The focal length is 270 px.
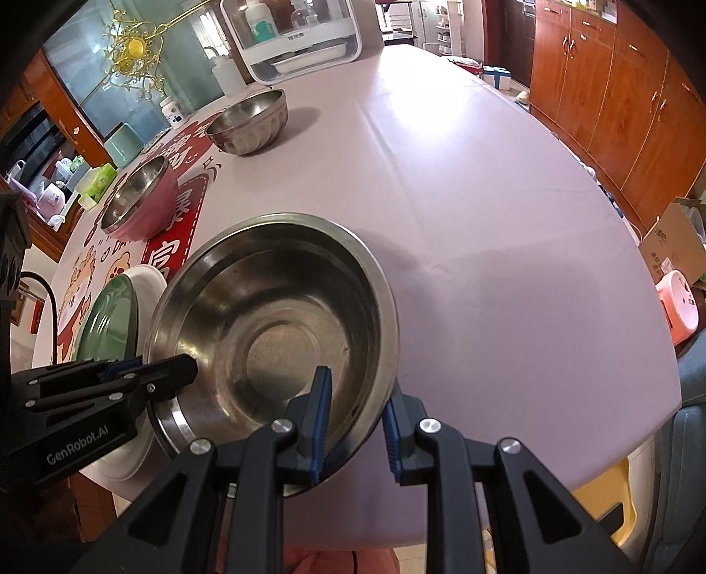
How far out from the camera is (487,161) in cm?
20.3

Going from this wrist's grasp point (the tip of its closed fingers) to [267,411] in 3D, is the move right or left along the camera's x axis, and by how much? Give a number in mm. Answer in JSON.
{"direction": "left", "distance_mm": 54}

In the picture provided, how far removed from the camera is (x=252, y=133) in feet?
0.792

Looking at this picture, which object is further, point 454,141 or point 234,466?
point 454,141

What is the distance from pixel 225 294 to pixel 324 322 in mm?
71

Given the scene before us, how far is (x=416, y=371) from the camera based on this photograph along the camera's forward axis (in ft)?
0.475

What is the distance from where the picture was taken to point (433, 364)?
144mm

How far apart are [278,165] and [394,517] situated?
1.059ft

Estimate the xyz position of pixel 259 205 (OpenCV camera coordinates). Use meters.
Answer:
(-0.090, -0.094, 0.234)

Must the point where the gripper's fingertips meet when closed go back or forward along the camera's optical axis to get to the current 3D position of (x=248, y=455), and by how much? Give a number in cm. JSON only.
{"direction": "back", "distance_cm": 6.6}

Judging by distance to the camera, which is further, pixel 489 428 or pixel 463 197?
pixel 463 197

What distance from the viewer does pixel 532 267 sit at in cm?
15.4

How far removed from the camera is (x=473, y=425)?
0.125m

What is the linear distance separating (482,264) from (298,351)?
132 millimetres

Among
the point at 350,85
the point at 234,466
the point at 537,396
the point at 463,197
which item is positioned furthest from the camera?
the point at 350,85

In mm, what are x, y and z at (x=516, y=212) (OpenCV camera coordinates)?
(127, -72, 174)

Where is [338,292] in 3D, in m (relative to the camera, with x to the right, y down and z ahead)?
(-0.009, -0.007, 0.157)

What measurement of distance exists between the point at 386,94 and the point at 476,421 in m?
0.401

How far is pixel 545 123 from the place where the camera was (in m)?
1.230

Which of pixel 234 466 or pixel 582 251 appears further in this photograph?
pixel 582 251

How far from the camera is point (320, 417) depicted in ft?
0.282

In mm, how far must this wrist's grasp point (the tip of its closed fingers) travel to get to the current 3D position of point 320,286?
63

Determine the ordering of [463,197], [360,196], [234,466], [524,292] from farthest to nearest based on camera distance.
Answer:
1. [360,196]
2. [463,197]
3. [524,292]
4. [234,466]

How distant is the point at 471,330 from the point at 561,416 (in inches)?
3.15

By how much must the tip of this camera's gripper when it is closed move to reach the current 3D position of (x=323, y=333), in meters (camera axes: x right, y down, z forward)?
(-0.020, -0.019, 0.035)

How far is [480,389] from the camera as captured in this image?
132 millimetres

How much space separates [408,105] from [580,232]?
253 millimetres
